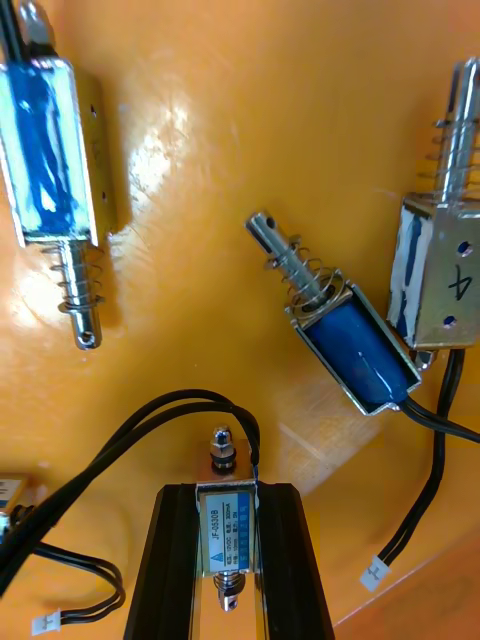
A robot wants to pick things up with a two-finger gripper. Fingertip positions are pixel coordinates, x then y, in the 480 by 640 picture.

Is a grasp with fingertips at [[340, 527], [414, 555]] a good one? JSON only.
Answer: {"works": true}

